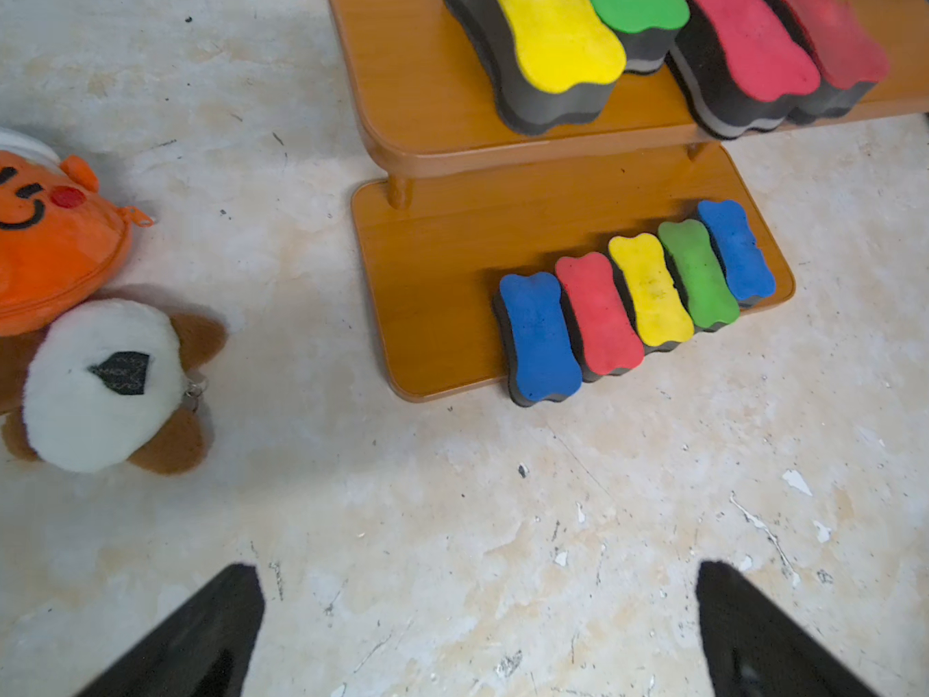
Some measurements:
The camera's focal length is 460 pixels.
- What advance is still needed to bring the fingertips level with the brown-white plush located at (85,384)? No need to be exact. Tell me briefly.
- The brown-white plush located at (85,384): 105 mm.
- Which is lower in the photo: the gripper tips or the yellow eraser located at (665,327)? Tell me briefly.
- In the photo, the gripper tips appear lower than the yellow eraser located at (665,327).
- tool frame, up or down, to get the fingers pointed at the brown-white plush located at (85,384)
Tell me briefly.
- It's down in the gripper's frame.
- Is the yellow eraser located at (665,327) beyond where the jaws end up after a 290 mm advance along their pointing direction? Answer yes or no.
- no
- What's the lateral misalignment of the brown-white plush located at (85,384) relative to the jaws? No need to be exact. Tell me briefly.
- That's 174 mm left.
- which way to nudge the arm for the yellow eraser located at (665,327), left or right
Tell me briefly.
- The answer is right.
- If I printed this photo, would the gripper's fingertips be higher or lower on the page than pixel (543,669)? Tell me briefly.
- The gripper's fingertips are higher in the photo.
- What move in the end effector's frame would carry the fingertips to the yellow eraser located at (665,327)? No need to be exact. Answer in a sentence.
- The gripper should go 107 mm right, 36 mm down and 182 mm forward.
